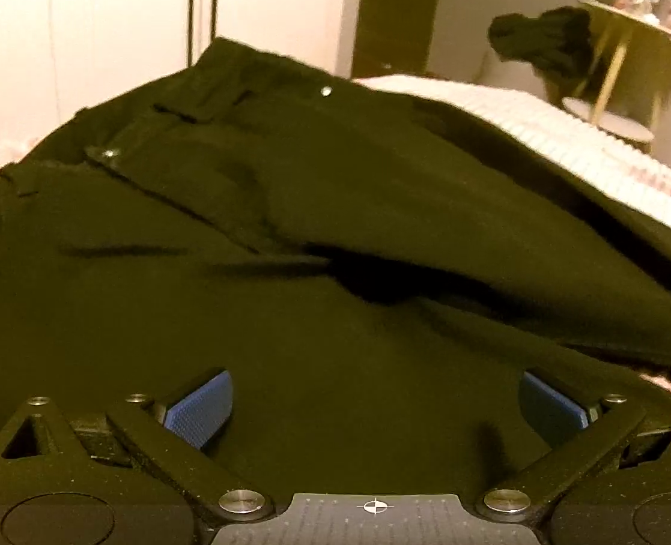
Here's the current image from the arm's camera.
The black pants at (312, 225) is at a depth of 235mm.
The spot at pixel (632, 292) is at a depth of 193mm.
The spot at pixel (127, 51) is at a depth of 901mm.
